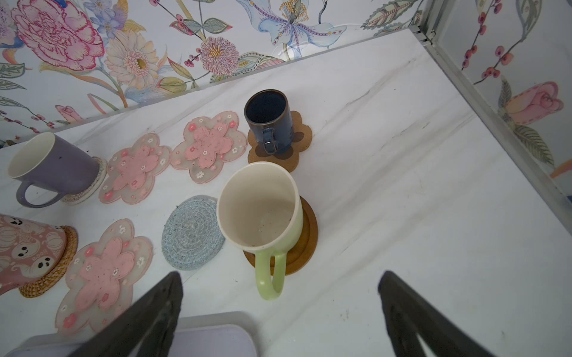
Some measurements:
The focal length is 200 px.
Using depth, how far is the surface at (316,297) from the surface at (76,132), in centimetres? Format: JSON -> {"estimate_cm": 66.6}
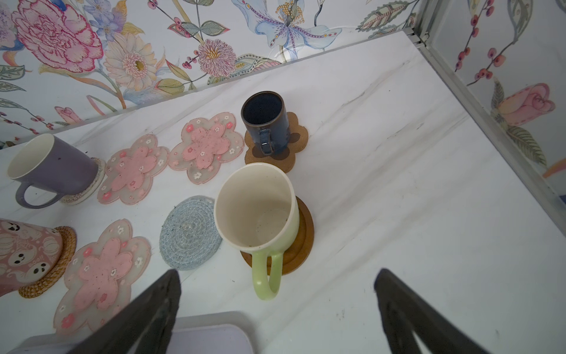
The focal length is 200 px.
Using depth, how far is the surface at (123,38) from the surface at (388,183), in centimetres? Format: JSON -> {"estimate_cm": 57.6}
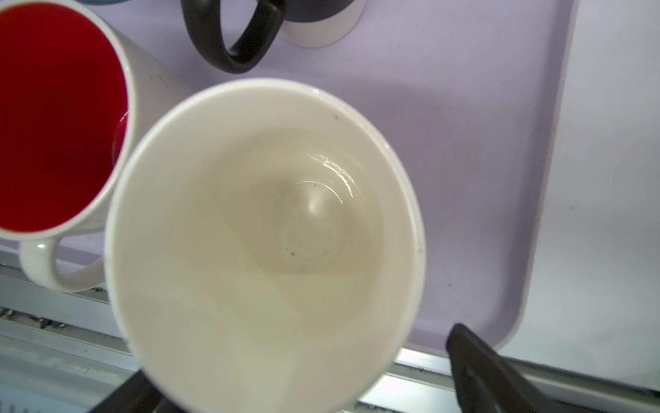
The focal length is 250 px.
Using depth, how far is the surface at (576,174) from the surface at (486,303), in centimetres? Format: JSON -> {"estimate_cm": 9.2}
